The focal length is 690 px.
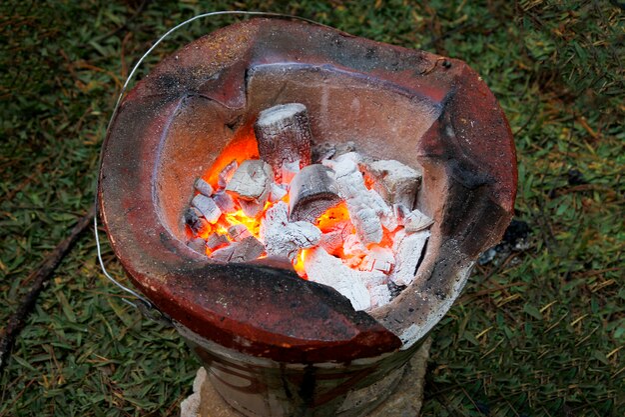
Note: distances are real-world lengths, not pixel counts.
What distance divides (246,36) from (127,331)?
136 centimetres

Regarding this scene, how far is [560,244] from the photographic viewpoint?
3.24 metres

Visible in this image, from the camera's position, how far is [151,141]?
6.88ft

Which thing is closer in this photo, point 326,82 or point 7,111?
point 326,82

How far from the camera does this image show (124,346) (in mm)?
2900

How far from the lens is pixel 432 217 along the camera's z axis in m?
2.19

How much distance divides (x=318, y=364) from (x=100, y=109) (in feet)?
7.82

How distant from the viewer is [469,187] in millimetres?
2039

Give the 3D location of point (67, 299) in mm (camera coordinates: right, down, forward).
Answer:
(-1071, 397, 3035)

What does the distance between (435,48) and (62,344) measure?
2502 mm

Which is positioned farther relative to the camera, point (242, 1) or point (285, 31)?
point (242, 1)

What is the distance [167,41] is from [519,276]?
2.25 metres

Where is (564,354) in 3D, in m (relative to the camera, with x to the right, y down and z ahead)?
(1.05, 0.61, 2.90)

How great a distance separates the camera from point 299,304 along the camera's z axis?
1705 mm

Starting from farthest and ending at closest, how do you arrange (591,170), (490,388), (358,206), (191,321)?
(591,170) → (490,388) → (358,206) → (191,321)

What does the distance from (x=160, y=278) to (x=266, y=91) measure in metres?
0.85

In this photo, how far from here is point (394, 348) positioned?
1.74 metres

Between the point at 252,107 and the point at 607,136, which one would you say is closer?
the point at 252,107

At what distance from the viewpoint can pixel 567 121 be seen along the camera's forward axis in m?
3.69

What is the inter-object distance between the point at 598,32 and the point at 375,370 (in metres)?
1.41

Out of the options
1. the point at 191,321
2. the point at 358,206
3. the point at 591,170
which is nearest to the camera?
the point at 191,321

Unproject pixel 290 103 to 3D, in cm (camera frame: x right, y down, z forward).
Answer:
(-8, -36, 238)

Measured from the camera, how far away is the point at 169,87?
7.31 ft
